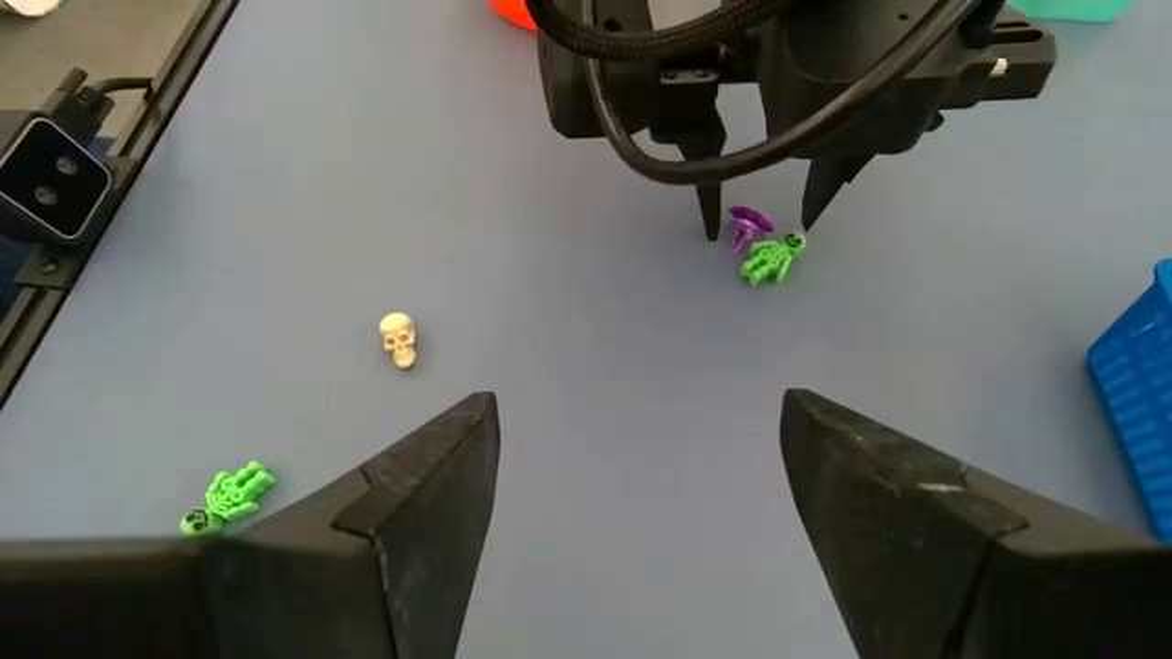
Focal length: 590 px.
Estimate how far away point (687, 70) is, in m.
0.217
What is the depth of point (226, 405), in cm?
25.5
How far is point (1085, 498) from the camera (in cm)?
23.7
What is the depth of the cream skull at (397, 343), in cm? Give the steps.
Actual size: about 2.3 cm
Edges: (397, 312), (397, 365)
Size in the image = 365 - 312 = 53 px
Depth = focal length * actual size / size in the image = 590 * 2.3 / 53 = 25.6 cm
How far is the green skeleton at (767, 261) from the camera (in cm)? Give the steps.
Actual size: about 3.2 cm
Edges: (741, 269), (803, 251)
Size in the image = sqrt((803 - 741)^2 + (269 - 251)^2) = 65 px
Depth = focal length * actual size / size in the image = 590 * 3.2 / 65 = 29.0 cm
